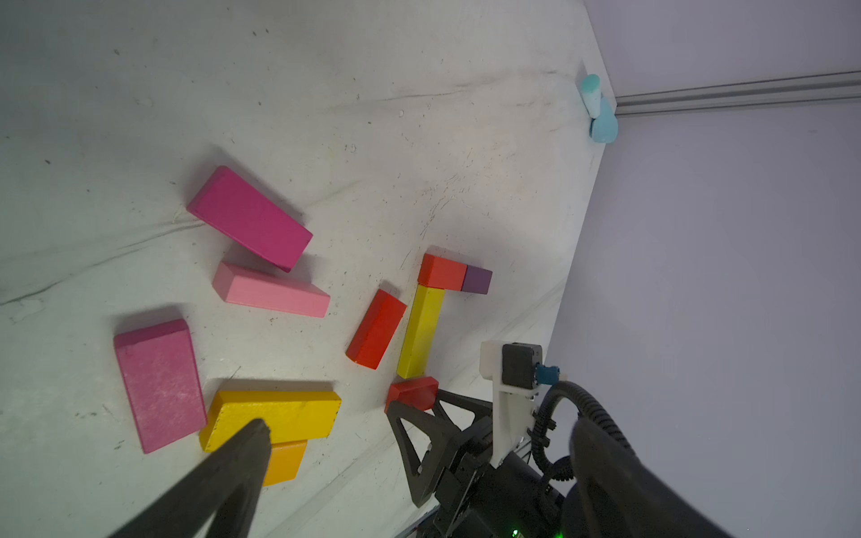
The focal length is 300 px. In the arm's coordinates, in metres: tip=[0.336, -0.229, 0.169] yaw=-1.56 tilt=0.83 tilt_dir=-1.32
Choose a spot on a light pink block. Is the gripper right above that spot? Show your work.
Light pink block: pixel (272, 291)
Going straight down, the gripper lands at: (271, 314)
Error right in the picture ≈ 0.002 m
Error up in the picture ≈ 0.012 m
Picture right, in the arm's axes = (cos(yaw), sin(yaw)) = (cos(-1.56), sin(-1.56)) = (0.011, -1.000)
Picture up, in the arm's axes = (-sin(yaw), cos(yaw)) = (1.000, 0.011)
Move = error right · picture right + error up · picture up = 0.002 · (0.011, -1.000) + 0.012 · (1.000, 0.011) = (0.012, -0.002) m
Target = tip + move = (0.336, -0.229) + (0.012, -0.002) = (0.348, -0.231) m
Distance to move = √(0.012² + (-0.002)²) = 0.012 m
Lined up (within 0.02 m)? 0.012 < 0.02, so yes
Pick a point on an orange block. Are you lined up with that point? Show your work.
Orange block: pixel (284, 461)
Going straight down, the gripper lands at: (271, 314)
Error right in the picture ≈ -0.001 m
Error up in the picture ≈ -0.115 m
Picture right, in the arm's axes = (cos(yaw), sin(yaw)) = (cos(-1.56), sin(-1.56)) = (0.011, -1.000)
Picture up, in the arm's axes = (-sin(yaw), cos(yaw)) = (1.000, 0.011)
Move = error right · picture right + error up · picture up = -0.001 · (0.011, -1.000) + (-0.115) · (1.000, 0.011) = (-0.115, 0.000) m
Target = tip + move = (0.336, -0.229) + (-0.115, 0.000) = (0.221, -0.229) m
Distance to move = √((-0.115)² + 0.000²) = 0.115 m
Lined up (within 0.02 m)? 0.115 ≥ 0.02, so no
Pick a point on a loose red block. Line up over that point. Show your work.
Loose red block: pixel (378, 329)
Going straight down, the gripper lands at: (271, 314)
Error right in the picture ≈ 0.088 m
Error up in the picture ≈ -0.049 m
Picture right, in the arm's axes = (cos(yaw), sin(yaw)) = (cos(-1.56), sin(-1.56)) = (0.011, -1.000)
Picture up, in the arm's axes = (-sin(yaw), cos(yaw)) = (1.000, 0.011)
Move = error right · picture right + error up · picture up = 0.088 · (0.011, -1.000) + (-0.049) · (1.000, 0.011) = (-0.048, -0.089) m
Target = tip + move = (0.336, -0.229) + (-0.048, -0.089) = (0.288, -0.318) m
Distance to move = √((-0.048)² + (-0.089)²) = 0.101 m
Already lined up (within 0.02 m)? 0.101 ≥ 0.02, so no
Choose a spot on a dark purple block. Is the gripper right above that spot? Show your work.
Dark purple block: pixel (477, 279)
Going straight down, the gripper lands at: (271, 314)
Error right in the picture ≈ 0.236 m
Error up in the picture ≈ -0.044 m (measured in the arm's xy plane; from this camera angle, the point appears above the landing spot)
Picture right, in the arm's axes = (cos(yaw), sin(yaw)) = (cos(-1.56), sin(-1.56)) = (0.011, -1.000)
Picture up, in the arm's axes = (-sin(yaw), cos(yaw)) = (1.000, 0.011)
Move = error right · picture right + error up · picture up = 0.236 · (0.011, -1.000) + (-0.044) · (1.000, 0.011) = (-0.041, -0.236) m
Target = tip + move = (0.336, -0.229) + (-0.041, -0.236) = (0.295, -0.465) m
Distance to move = √((-0.041)² + (-0.236)²) = 0.240 m
Lined up (within 0.02 m)? 0.240 ≥ 0.02, so no
